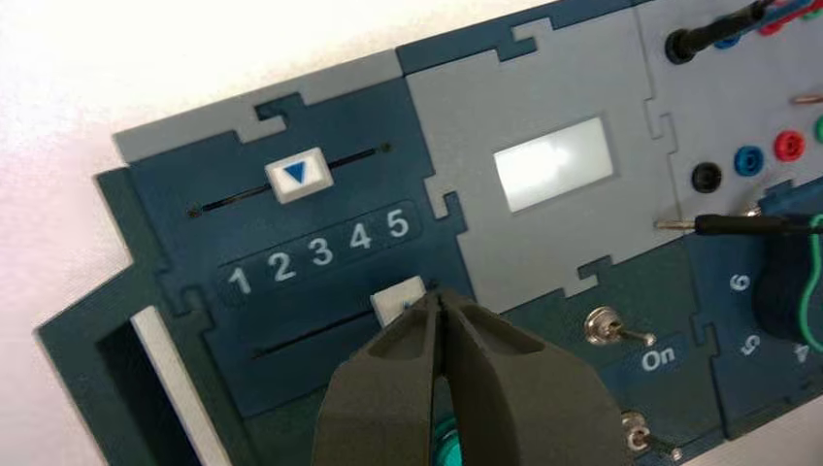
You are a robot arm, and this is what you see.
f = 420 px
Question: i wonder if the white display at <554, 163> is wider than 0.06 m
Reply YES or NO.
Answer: NO

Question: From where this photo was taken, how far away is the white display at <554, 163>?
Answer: Roughly 17 cm from the viewpoint.

